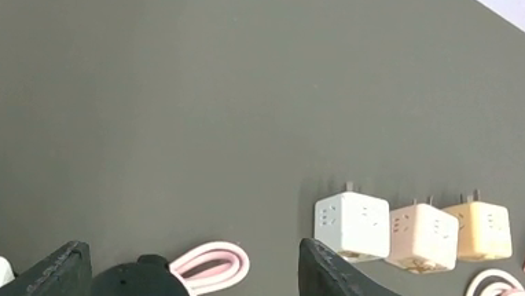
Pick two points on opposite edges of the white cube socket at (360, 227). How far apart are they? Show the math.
True size ≈ 7.1 cm
Edges: (315, 227), (388, 227)
Size in pixels = 388 - 315 = 73 px
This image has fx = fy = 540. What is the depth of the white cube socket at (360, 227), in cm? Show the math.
Depth = focal length · true size / size in pixels = 540 · 7.1 / 73 = 52.5 cm
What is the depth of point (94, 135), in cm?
48.9
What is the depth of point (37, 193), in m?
0.457
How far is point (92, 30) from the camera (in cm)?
51.4
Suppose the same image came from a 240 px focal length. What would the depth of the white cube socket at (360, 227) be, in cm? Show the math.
Depth = focal length · true size / size in pixels = 240 · 7.1 / 73 = 23.3 cm
